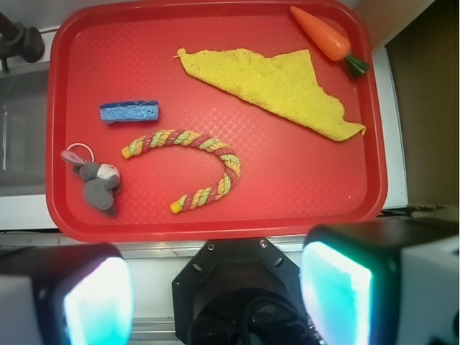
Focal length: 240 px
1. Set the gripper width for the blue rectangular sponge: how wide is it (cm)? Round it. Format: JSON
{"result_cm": 2}
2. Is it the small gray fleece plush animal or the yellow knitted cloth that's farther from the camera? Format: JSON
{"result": "yellow knitted cloth"}
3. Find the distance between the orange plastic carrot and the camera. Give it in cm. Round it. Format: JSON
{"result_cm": 29}
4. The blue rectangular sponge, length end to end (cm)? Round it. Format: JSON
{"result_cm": 7}
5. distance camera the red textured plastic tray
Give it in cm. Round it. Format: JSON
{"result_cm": 29}
